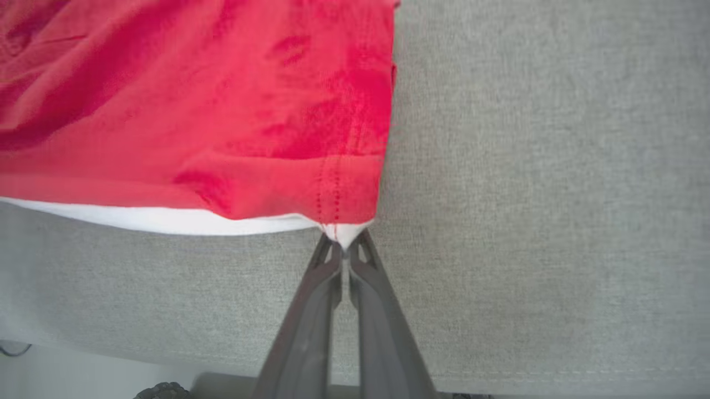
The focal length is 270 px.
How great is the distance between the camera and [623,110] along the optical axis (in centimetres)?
10.5

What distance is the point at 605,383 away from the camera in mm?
112

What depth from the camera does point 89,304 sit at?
0.163 meters

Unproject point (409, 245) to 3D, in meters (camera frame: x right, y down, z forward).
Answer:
(0.025, 0.021, 0.121)

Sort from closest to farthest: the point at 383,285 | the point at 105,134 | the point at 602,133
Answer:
1. the point at 383,285
2. the point at 602,133
3. the point at 105,134

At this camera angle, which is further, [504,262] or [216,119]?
[216,119]

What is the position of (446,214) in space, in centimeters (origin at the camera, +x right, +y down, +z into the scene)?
(4.0, 0.7, 11.7)

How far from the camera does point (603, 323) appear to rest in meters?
0.110

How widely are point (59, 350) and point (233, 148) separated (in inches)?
8.24

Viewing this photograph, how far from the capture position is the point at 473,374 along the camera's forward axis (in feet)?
0.414

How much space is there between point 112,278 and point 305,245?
0.416 ft

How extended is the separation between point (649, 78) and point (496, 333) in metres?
0.125

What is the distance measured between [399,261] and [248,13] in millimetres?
143

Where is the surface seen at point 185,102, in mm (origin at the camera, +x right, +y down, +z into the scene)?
(-90, -52, 144)

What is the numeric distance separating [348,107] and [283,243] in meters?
0.072

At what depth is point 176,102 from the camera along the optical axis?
0.145 meters

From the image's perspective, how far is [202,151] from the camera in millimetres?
137

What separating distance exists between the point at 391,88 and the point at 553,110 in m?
0.068

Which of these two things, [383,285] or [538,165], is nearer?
[383,285]

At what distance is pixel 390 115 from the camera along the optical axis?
121 millimetres

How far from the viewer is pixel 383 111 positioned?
0.120 m

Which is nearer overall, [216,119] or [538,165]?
[538,165]

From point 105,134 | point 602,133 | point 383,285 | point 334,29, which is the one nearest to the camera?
point 383,285
